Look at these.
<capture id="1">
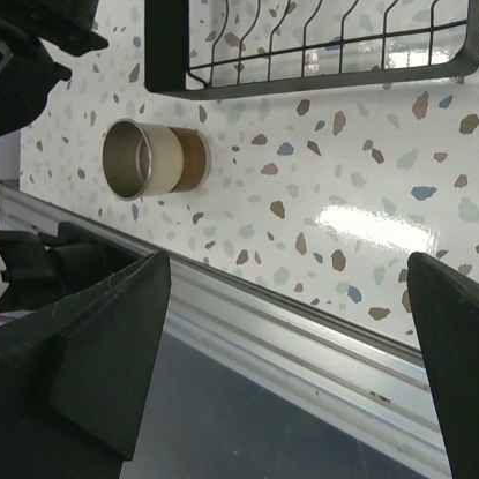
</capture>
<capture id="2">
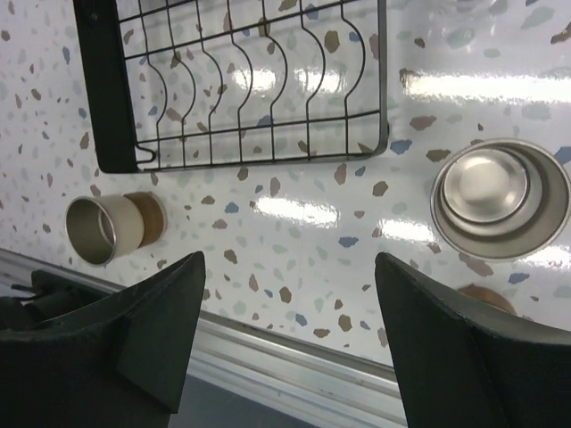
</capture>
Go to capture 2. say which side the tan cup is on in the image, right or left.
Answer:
left
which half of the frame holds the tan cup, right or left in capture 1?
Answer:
left
